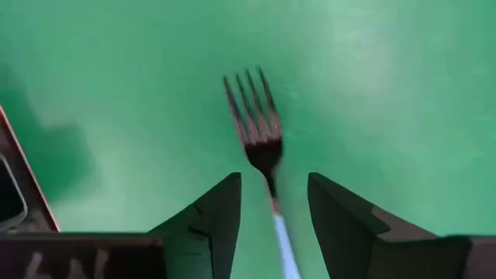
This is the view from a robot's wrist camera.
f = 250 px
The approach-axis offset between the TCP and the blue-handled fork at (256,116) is 3.8 cm.
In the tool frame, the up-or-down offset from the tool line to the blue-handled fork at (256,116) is 2.0 cm up.
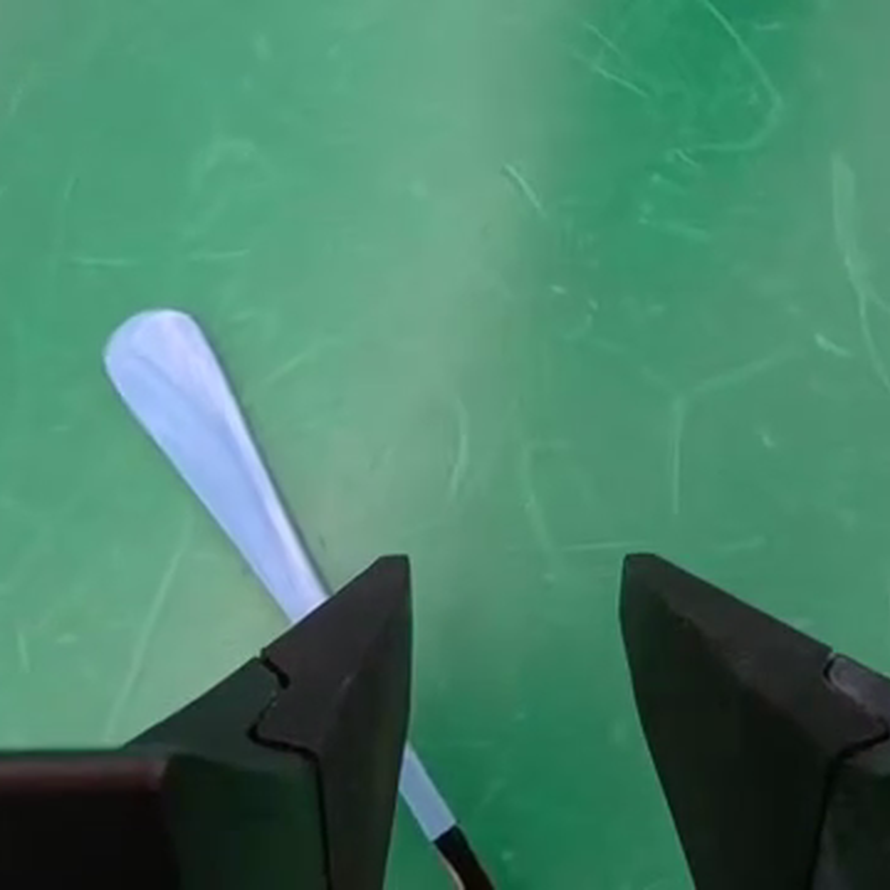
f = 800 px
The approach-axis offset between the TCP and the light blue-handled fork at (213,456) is 4.8 cm.
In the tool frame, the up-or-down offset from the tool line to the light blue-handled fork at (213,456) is 0.2 cm up.
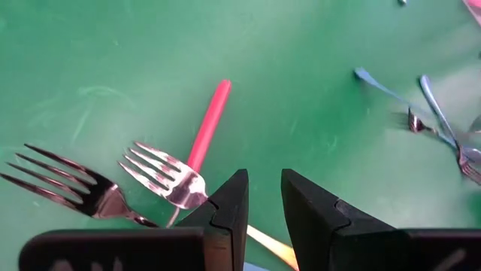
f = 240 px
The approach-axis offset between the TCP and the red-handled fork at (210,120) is 8.8 cm.
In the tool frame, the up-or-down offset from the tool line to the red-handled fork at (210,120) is 0.3 cm up.
